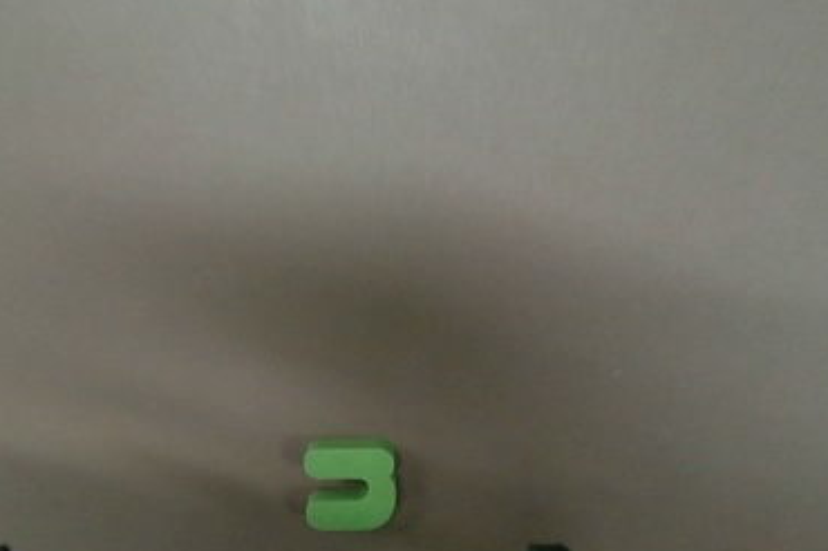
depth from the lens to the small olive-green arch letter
9.3in
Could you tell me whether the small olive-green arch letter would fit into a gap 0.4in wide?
No
